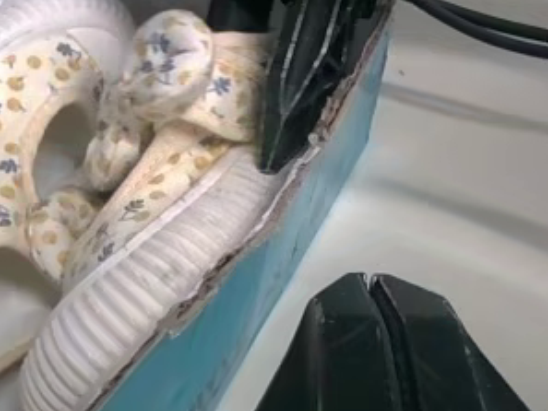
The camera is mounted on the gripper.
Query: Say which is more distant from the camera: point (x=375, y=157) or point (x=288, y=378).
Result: Point (x=375, y=157).
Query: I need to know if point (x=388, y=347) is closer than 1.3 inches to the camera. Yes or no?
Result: No.
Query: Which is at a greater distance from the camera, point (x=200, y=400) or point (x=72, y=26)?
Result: Point (x=72, y=26).
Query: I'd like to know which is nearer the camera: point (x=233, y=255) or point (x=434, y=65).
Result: Point (x=233, y=255).
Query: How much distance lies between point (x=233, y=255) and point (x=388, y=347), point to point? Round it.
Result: 4 inches.
